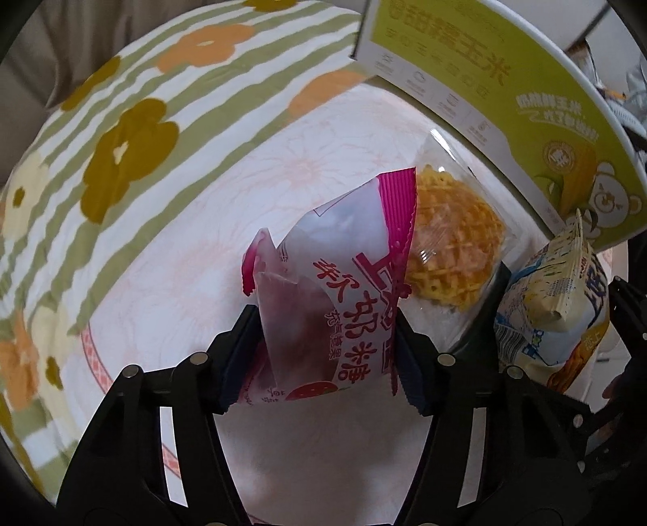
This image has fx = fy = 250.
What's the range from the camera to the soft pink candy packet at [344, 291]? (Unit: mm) 84 millimeters
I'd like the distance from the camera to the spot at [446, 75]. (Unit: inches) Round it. 5 inches
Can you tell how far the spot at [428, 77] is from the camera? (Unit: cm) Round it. 15 centimeters
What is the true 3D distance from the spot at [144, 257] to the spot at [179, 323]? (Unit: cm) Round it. 5 centimeters
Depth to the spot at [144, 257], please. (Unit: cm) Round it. 13 centimeters
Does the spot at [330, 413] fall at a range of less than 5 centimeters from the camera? nope
